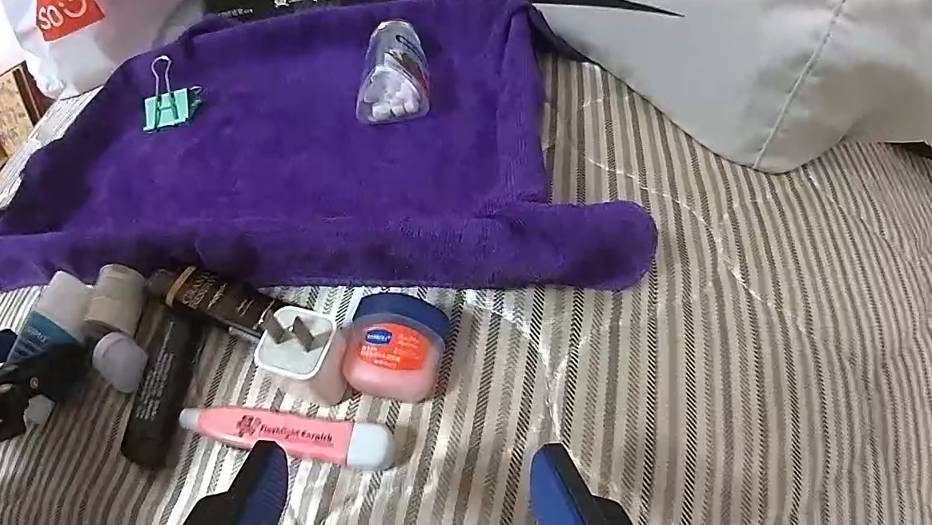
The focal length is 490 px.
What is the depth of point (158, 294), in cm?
20.7
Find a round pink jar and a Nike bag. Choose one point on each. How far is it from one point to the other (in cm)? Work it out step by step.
Round pink jar: pixel (397, 339), depth ~ 17.3 cm
Nike bag: pixel (713, 6), depth ~ 15.9 cm
Gap across the image ~ 20.8 cm
Depth gap = 17.3 - 15.9 = 1.4 cm
Total distance = sqrt(gap across the image**2 + depth gap**2) = sqrt(20.8**2 + 1.4**2) = 20.8 cm
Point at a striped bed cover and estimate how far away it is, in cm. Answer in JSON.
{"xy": [810, 389], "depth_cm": 15.2}
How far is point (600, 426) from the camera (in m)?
0.165
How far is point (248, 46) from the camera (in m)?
0.314
